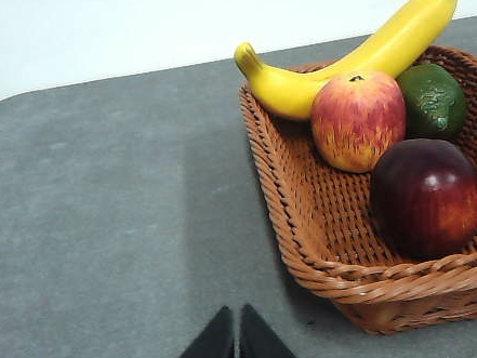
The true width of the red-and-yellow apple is 0.068 meters.
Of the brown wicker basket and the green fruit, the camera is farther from the green fruit.
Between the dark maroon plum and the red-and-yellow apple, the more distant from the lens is the red-and-yellow apple.
